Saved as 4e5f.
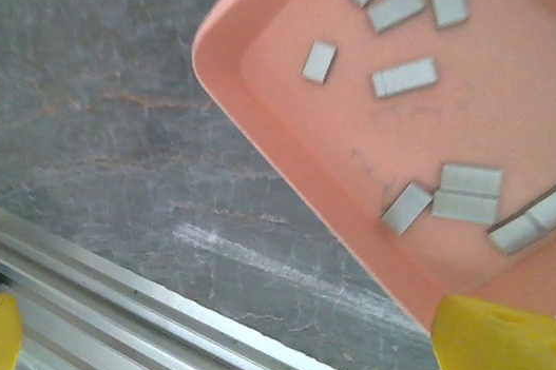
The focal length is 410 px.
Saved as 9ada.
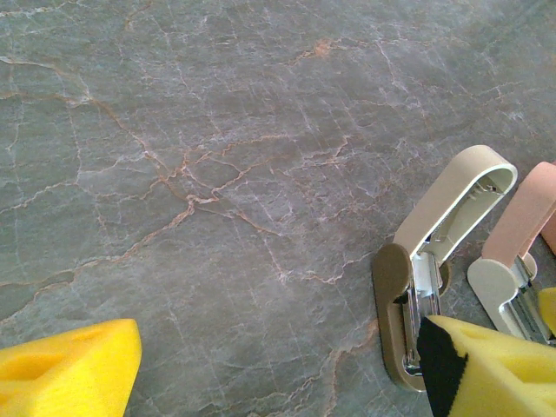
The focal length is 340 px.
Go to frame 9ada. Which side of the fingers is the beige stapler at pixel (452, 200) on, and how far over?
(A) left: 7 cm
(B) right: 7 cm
(B) right: 7 cm

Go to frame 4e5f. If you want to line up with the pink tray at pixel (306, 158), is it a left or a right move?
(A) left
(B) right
(B) right

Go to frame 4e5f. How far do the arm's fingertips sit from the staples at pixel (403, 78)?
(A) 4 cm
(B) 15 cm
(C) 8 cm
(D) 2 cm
(B) 15 cm

